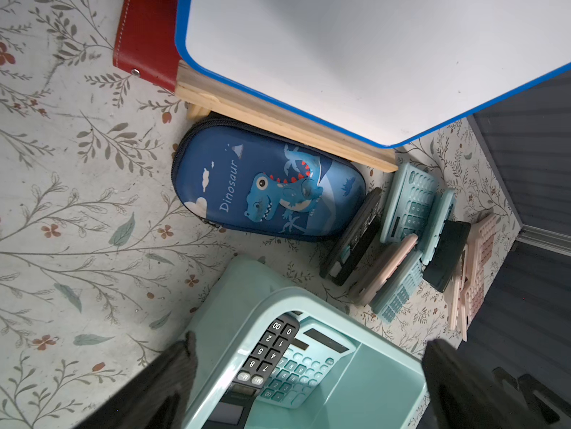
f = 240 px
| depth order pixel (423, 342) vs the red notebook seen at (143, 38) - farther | pixel (423, 342) |
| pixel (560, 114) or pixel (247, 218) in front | pixel (247, 218) |
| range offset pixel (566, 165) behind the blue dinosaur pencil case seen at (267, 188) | 6.3 in |
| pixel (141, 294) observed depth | 10.8 in |
